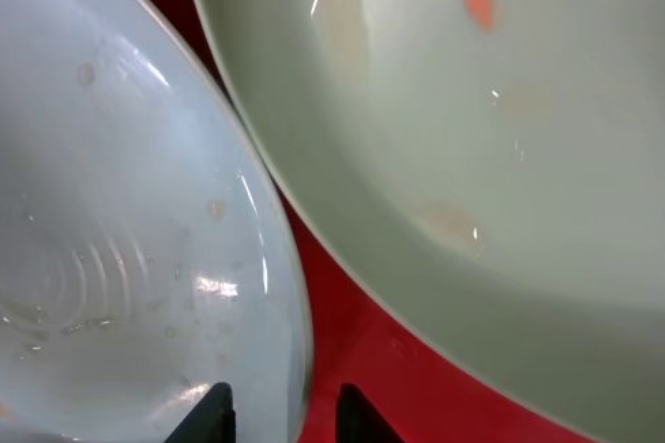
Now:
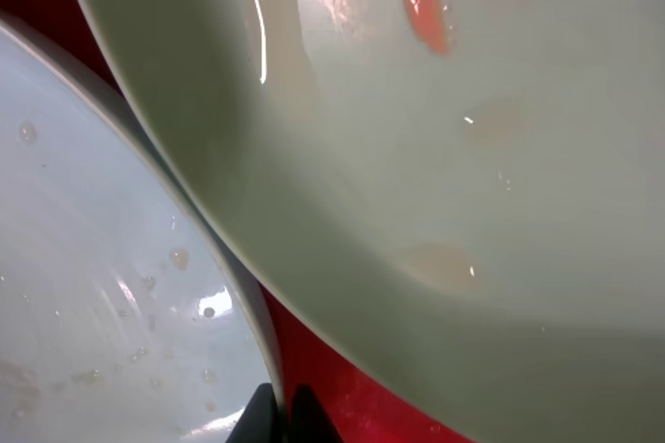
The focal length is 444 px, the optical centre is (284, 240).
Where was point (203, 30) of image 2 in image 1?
out of view
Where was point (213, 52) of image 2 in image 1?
out of view
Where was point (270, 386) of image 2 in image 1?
on the gripper
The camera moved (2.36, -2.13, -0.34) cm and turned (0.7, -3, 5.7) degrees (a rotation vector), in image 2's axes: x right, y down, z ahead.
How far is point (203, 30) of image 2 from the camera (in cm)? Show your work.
Same point in image 1: out of view, so can't triangulate
Estimated depth ≈ 8.1 cm
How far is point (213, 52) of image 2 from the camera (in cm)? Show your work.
Same point in image 1: out of view, so can't triangulate
Estimated depth ≈ 8.2 cm
